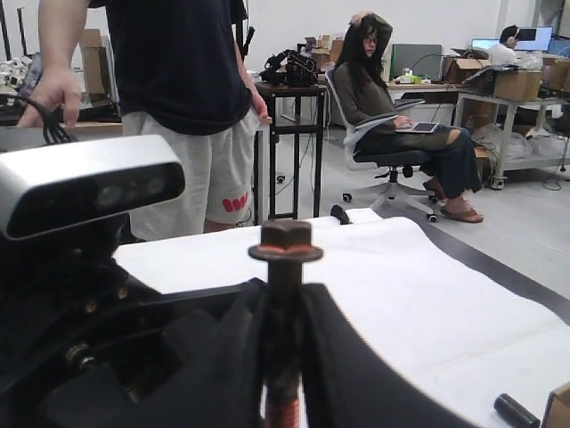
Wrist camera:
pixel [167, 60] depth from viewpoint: 3 ft.
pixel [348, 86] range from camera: 8 ft.
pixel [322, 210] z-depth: 9 ft.
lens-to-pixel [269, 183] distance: 7 ft.
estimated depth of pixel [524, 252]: 8 ft.
